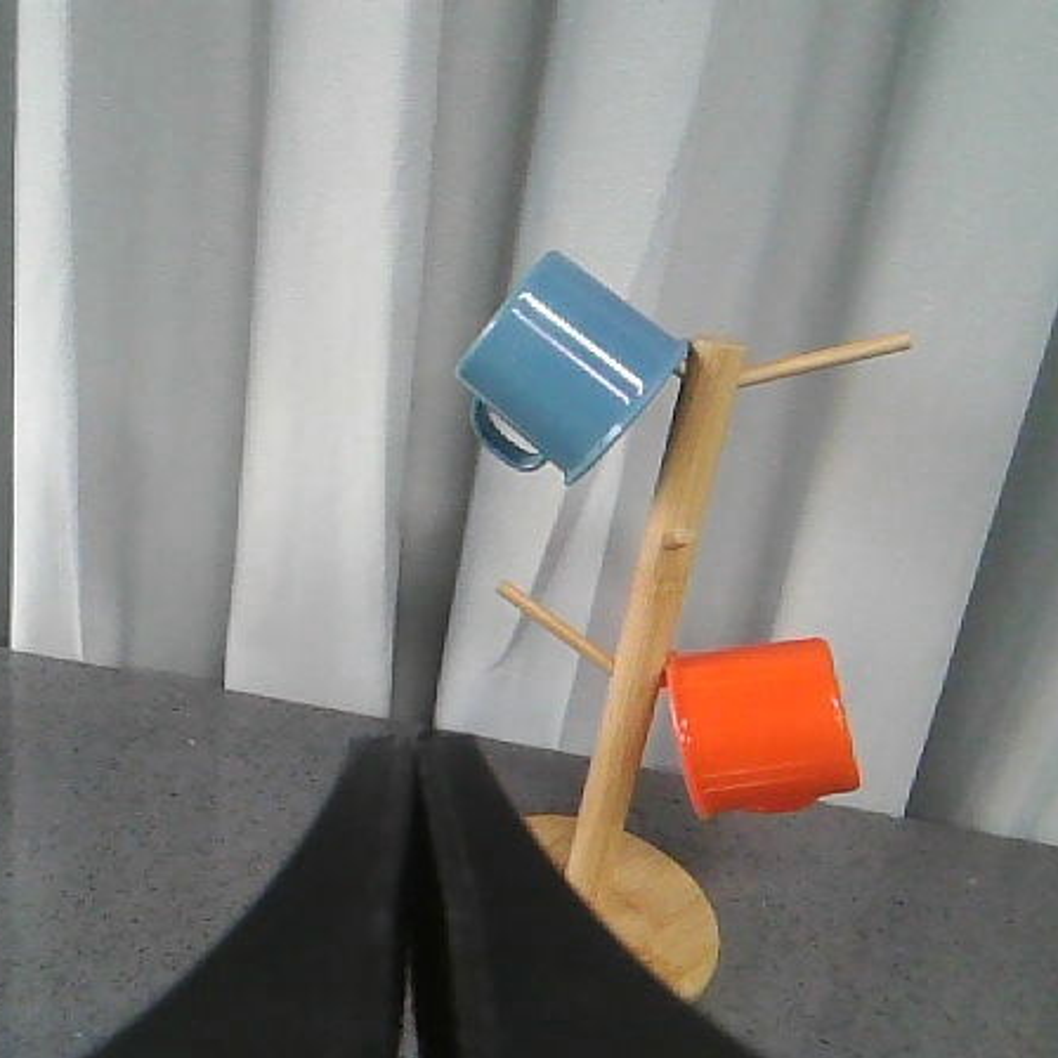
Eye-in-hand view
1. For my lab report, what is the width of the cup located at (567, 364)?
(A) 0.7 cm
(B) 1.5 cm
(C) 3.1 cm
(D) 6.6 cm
D
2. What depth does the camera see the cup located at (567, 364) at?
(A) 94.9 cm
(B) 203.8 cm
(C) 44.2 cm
C
